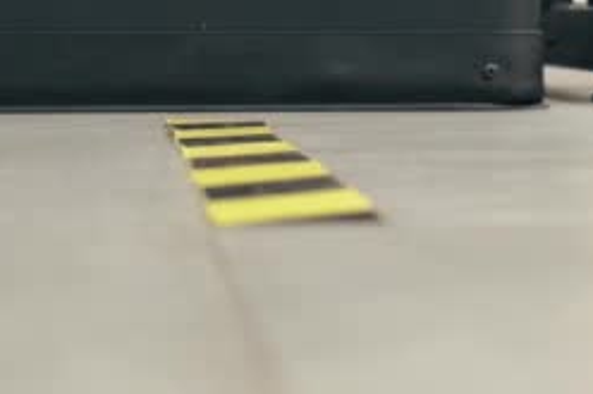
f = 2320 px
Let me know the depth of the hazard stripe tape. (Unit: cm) Estimated at 72.9 centimetres.
